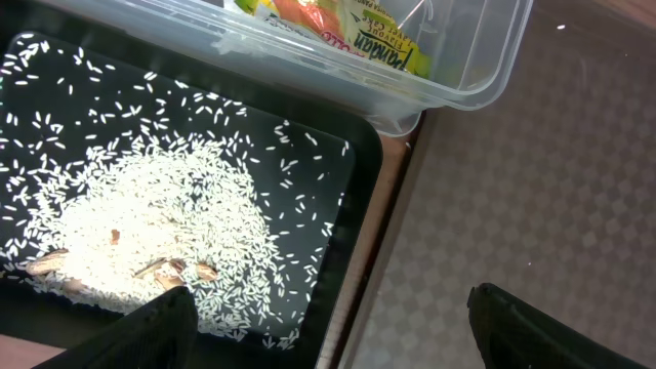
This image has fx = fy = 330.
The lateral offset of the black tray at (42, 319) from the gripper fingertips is 189 mm left.
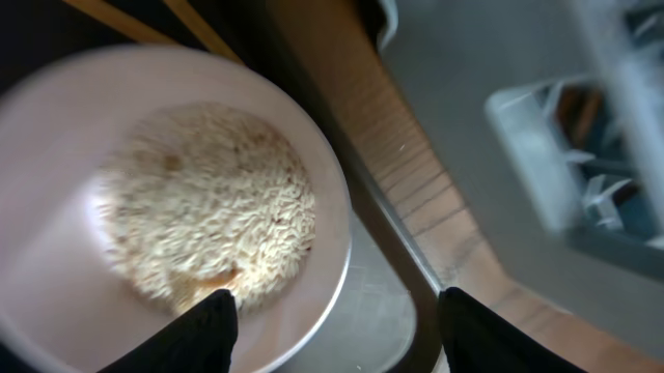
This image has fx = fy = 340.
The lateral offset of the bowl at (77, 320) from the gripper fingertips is 94 mm left.
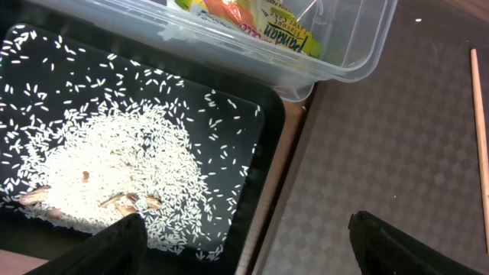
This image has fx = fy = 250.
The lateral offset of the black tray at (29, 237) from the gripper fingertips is 191 mm left.
